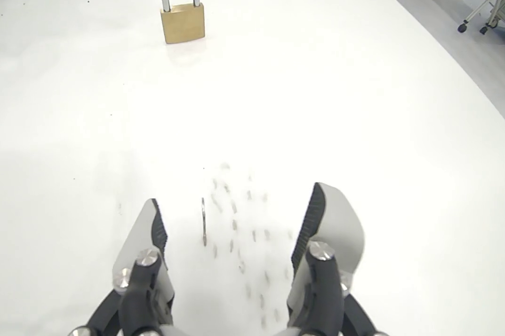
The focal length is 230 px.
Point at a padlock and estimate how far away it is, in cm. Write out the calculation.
Position in the image: (183, 23)
Edge pixels: (161, 7), (203, 4)
Size in pixels = sqrt((203 - 161)**2 + (7 - 4)**2) = 42 px
Actual size ~ 4.2 cm
Distance from the camera = focal length * actual size / size in pixels = 230 * 4.2 / 42 = 23.0 cm
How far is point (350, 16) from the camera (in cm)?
28.9
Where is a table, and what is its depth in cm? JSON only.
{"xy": [35, 102], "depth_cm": 21.0}
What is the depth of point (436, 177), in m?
0.198
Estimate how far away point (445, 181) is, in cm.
19.7
